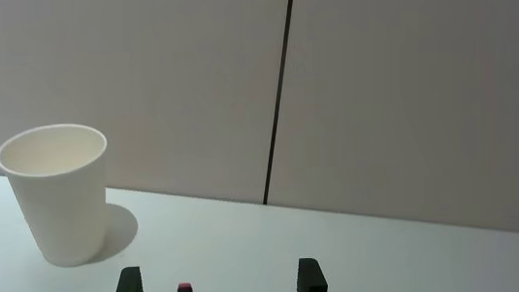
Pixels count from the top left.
* **width of the cup in scene:** 7.1 cm
* **the cup span:** 12.8 cm
* **the cup depth estimate:** 32.1 cm
